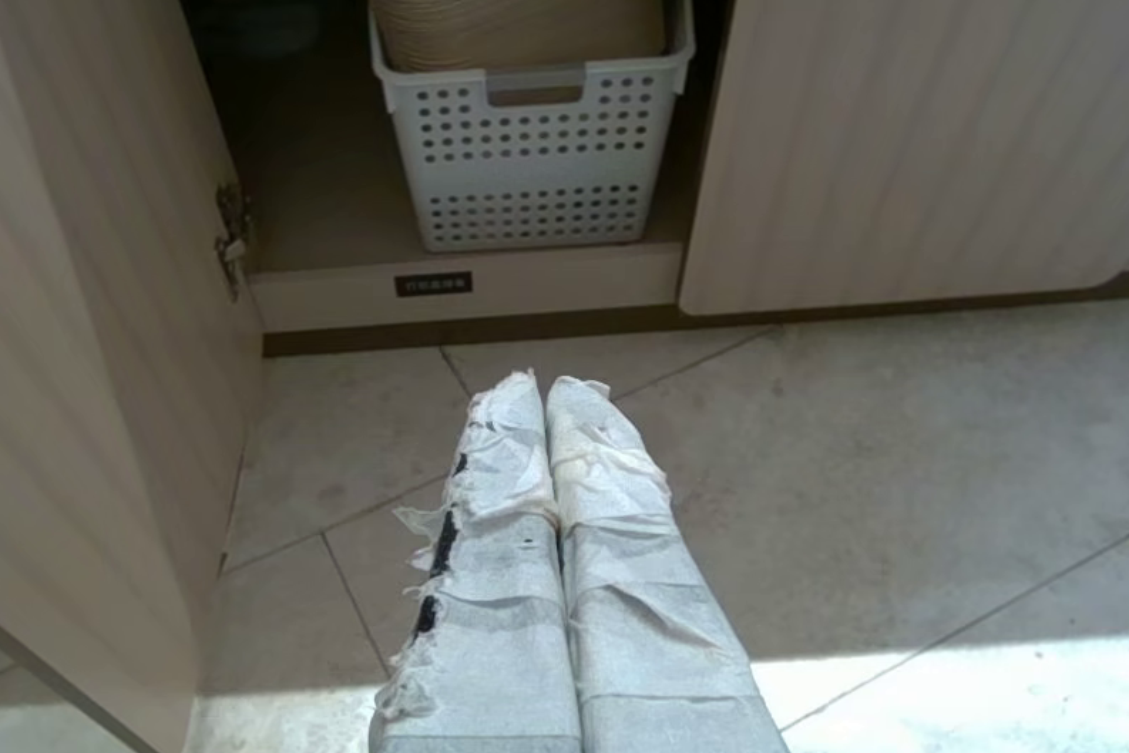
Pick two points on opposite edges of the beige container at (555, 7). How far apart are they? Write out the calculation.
True size: about 23.8 cm
Edges: (372, 7), (661, 7)
Size in the image = 661 - 372 = 289 px
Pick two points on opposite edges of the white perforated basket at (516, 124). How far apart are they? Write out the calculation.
True size: about 23.8 cm
Edges: (400, 151), (682, 87)
Size in the image = sqrt((682 - 400)^2 + (151 - 87)^2) = 289 px
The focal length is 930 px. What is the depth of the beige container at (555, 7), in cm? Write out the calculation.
Distance = focal length * true size / size in the image = 930 * 23.8 / 289 = 76.6 cm
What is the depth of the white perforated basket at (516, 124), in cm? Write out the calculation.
Distance = focal length * true size / size in the image = 930 * 23.8 / 289 = 76.6 cm
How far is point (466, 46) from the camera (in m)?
0.727
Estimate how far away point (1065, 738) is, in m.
0.686
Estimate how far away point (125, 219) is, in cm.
59.0
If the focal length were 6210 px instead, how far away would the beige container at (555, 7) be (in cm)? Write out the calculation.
Distance = focal length * true size / size in the image = 6210 * 23.8 / 289 = 511.4 cm
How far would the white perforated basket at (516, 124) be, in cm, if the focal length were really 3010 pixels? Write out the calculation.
Distance = focal length * true size / size in the image = 3010 * 23.8 / 289 = 247.9 cm
